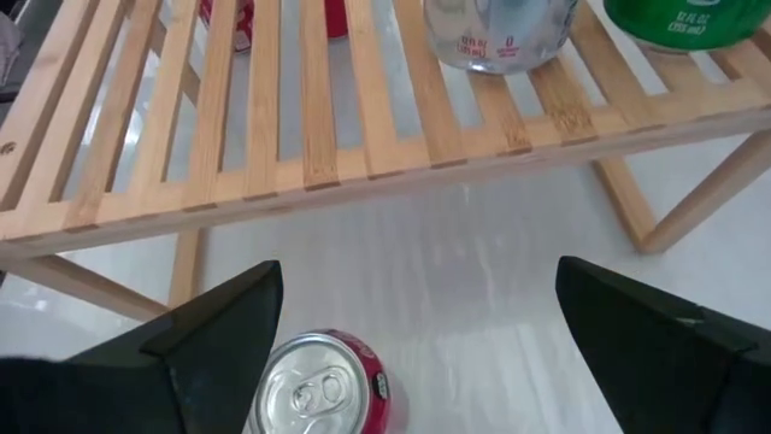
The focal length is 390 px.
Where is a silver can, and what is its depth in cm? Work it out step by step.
Location: (496, 36)
Edges: (428, 36), (566, 36)
Size in the image = 566 - 428 = 138 px
True size: about 6.0 cm
Distance = focal length * true size / size in the image = 390 * 6.0 / 138 = 17.0 cm
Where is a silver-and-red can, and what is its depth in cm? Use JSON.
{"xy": [322, 391], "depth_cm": 16.6}
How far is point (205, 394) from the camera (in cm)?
6.8
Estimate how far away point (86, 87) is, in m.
0.214
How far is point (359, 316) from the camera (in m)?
0.303
